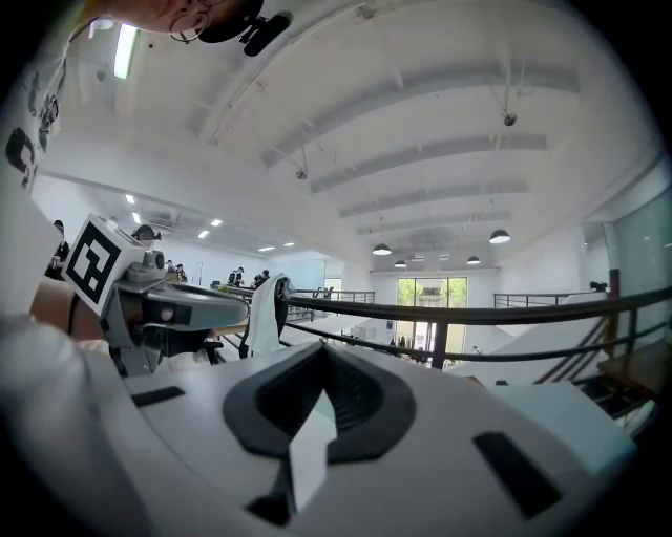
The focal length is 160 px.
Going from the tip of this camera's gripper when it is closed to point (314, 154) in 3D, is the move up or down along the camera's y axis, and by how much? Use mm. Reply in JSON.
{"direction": "up", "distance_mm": 2419}

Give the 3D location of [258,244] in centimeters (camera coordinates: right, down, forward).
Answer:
(-256.4, -80.3, 531.5)

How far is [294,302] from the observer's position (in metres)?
1.131

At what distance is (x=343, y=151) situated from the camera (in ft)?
9.288

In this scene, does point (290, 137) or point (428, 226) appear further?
point (428, 226)

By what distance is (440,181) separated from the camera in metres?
3.242

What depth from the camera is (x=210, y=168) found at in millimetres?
2118

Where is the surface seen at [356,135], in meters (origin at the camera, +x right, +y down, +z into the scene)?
(0.469, -2.447, 2.426)

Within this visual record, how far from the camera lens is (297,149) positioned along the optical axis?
8.134 feet

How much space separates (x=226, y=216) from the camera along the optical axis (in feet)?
8.046

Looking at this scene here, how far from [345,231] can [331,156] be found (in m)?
2.878

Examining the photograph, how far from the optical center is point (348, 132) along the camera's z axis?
2352mm

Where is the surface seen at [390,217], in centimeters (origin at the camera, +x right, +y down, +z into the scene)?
(197.7, -167.9, 501.5)

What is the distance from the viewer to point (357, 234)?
621.5cm

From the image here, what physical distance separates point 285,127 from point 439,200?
414.8cm

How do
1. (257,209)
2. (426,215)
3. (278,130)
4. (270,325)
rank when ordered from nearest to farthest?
(270,325)
(278,130)
(257,209)
(426,215)

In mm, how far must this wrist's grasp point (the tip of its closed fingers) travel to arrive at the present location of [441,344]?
827

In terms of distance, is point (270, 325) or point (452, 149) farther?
point (452, 149)

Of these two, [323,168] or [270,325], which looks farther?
[323,168]

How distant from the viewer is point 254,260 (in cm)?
555.8

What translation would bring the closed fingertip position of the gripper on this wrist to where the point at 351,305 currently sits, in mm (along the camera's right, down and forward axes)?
(124, 172, 804)

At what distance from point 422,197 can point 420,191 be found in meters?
0.194

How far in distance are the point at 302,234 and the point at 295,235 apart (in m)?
0.267

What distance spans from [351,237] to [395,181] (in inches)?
105.39

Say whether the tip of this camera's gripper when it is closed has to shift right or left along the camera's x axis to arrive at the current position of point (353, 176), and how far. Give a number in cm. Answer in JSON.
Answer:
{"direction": "right", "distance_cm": 52.7}

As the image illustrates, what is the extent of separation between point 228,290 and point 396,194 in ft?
14.860

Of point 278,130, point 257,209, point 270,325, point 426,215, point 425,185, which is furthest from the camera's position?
point 426,215
